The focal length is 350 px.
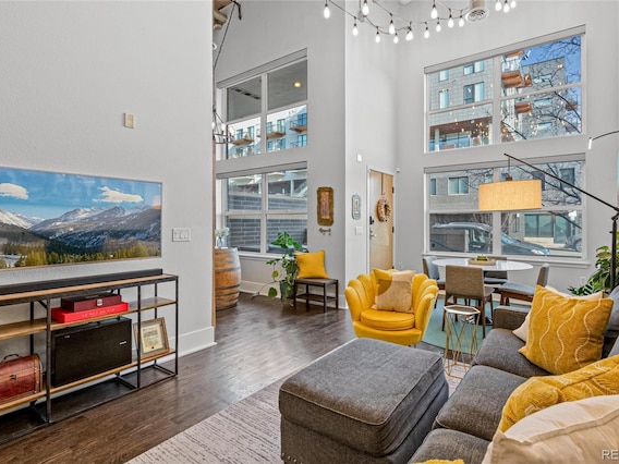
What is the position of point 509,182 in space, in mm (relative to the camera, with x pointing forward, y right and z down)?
(3443, 2024, -501)

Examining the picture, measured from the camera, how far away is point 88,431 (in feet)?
7.07

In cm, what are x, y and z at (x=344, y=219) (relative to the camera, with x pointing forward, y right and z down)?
(516, 53, -19)

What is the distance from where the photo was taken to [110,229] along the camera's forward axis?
280 centimetres

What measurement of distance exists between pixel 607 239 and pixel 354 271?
3.47 m

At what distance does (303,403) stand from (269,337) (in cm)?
227

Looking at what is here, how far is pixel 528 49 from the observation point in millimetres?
5348

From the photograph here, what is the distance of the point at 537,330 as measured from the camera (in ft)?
6.16

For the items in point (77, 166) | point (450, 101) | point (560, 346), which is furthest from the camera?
point (450, 101)

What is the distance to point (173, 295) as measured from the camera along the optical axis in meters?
3.31

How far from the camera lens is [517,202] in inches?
134

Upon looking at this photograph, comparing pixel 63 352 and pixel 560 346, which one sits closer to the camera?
pixel 560 346

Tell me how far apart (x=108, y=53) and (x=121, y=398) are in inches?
102

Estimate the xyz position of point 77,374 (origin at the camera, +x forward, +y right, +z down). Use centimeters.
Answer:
(240, -154, 95)

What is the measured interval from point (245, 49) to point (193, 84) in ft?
12.1

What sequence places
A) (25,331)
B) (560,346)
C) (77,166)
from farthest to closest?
(77,166) → (25,331) → (560,346)

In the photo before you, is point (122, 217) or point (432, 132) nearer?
point (122, 217)

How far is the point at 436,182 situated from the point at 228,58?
4.65 meters

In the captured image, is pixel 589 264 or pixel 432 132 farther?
pixel 432 132

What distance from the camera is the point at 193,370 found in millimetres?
2999

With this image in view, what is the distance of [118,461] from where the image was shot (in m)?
1.88

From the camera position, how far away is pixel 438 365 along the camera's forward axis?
1923mm

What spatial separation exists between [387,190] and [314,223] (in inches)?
63.0
